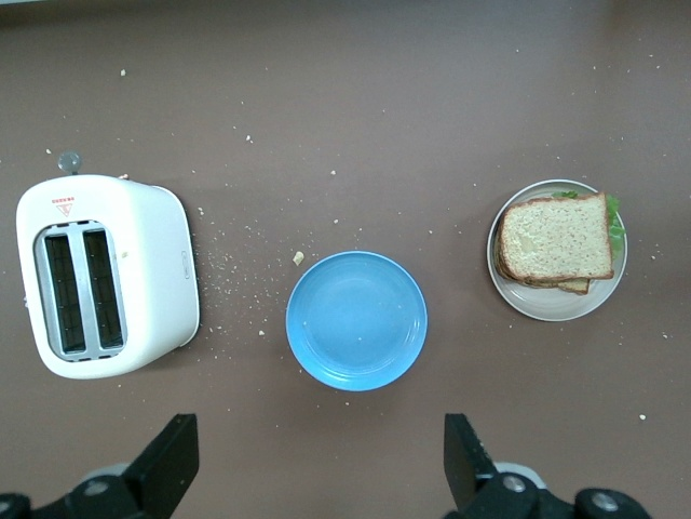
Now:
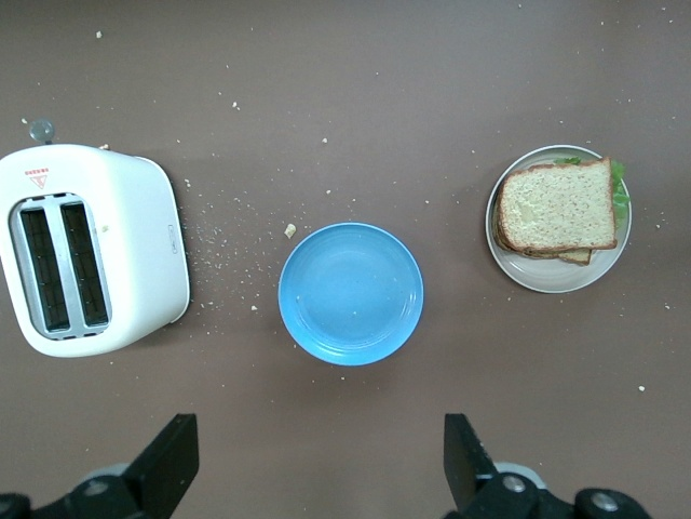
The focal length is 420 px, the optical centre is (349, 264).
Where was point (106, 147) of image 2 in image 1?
[125, 177]
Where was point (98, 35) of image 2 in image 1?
[122, 73]
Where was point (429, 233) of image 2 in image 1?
[432, 261]
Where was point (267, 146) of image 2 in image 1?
[278, 177]
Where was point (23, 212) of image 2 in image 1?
[47, 238]
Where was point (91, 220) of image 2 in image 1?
[111, 246]
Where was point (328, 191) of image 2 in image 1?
[336, 221]
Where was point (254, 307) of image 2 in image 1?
[261, 332]
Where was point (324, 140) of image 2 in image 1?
[332, 172]
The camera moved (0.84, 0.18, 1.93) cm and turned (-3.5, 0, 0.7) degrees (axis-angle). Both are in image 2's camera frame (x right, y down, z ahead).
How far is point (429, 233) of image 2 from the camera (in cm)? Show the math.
Same point in image 1: (432, 261)
Lens distortion: small
Without the rotation = (432, 261) rotated by (3.5, 0, -0.7) degrees = (432, 234)
Disparity in x = 432 - 429 = 3 px, too small to triangulate
Depth by eye ≈ 58.4 cm
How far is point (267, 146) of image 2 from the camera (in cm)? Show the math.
Same point in image 1: (278, 177)
Lens distortion: small
Without the rotation = (278, 177) rotated by (3.5, 0, -0.7) degrees = (276, 151)
Disparity in x = 276 - 267 = 9 px, too small to triangulate
Depth by eye ≈ 57.0 cm
